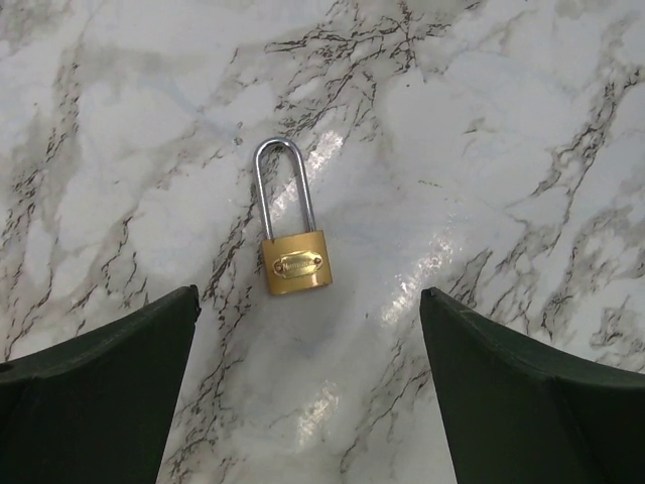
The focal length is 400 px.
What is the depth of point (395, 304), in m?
0.201
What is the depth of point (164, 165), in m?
0.187
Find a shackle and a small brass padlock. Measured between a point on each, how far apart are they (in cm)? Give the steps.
Shackle: at (276, 141), depth ~ 19.4 cm
Small brass padlock: at (296, 261), depth ~ 18.5 cm
Gap across the image ~ 5.9 cm
Depth gap = 19.4 - 18.5 = 0.9 cm
Straight-line distance = sqrt(gap across the image**2 + depth gap**2) = sqrt(5.9**2 + 0.9**2) = 6.0 cm
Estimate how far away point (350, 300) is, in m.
0.198
